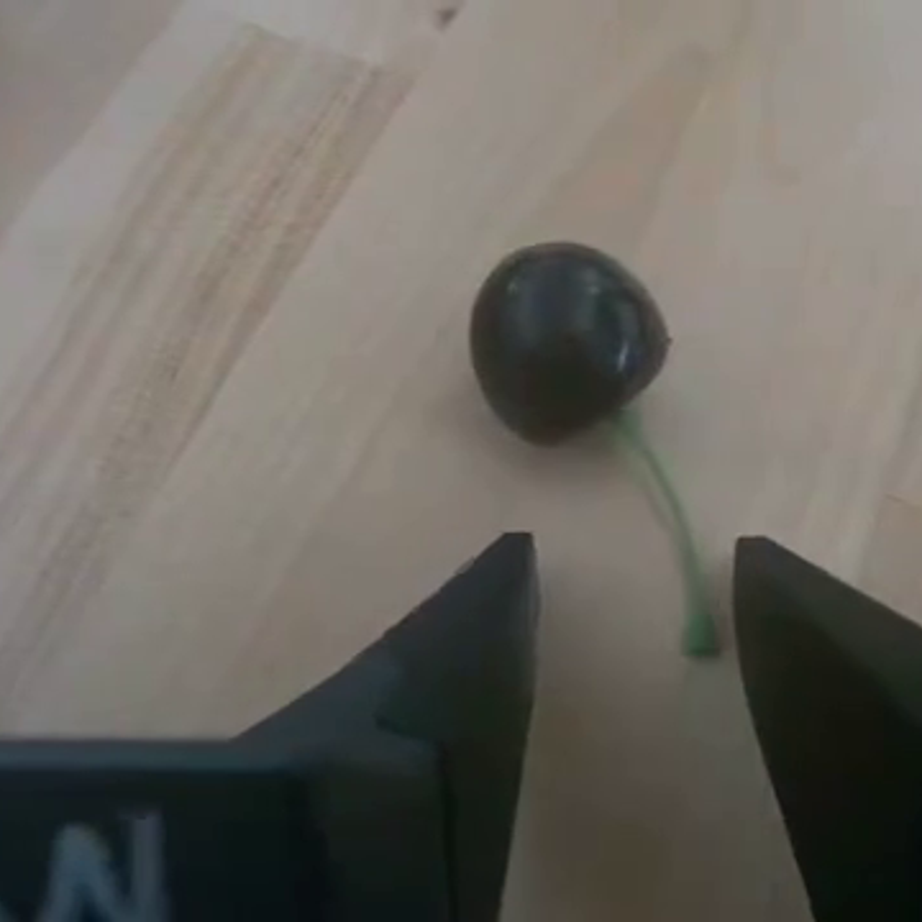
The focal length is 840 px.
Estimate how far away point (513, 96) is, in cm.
13.4
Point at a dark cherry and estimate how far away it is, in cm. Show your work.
Position in the image: (569, 336)
Edges: (478, 376), (647, 291)
Size in pixels = sqrt((647 - 478)^2 + (376 - 291)^2) = 189 px
Actual size ≈ 2.4 cm
Depth = focal length * actual size / size in pixels = 840 * 2.4 / 189 = 10.7 cm
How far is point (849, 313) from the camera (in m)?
0.120
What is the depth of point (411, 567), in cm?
10.6
